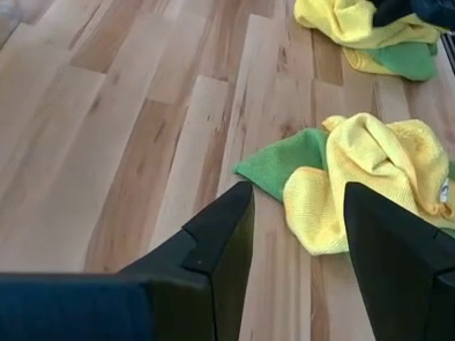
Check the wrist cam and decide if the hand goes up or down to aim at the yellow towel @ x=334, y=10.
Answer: Up
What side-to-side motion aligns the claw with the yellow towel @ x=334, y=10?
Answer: Right 7.5 centimetres
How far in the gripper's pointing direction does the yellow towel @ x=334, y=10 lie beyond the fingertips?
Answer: Roughly 42.7 centimetres
